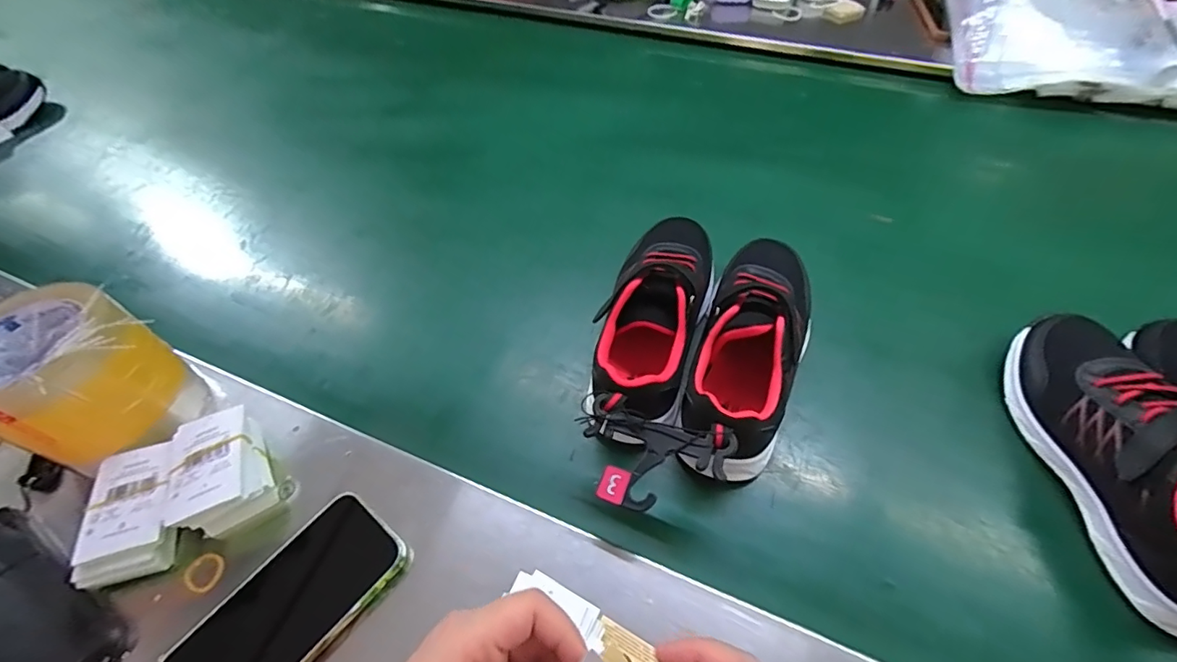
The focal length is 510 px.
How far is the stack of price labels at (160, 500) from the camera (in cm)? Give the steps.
Endpoints: (71, 559), (272, 470)
Physical span ≈ 16.7 cm
Apparent span = √((272 − 71)² + (559 − 470)²) = 220 px
Distance = focal length × physical span / apparent span = 510 × 16.7 / 220 = 38.7 cm
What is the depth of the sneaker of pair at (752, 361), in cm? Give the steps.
Endpoints: (784, 242), (707, 476)
Physical span ≈ 20.6 cm
Apparent span = √((784 − 707)² + (476 − 242)²) = 246 px
Distance = focal length × physical span / apparent span = 510 × 20.6 / 246 = 42.7 cm
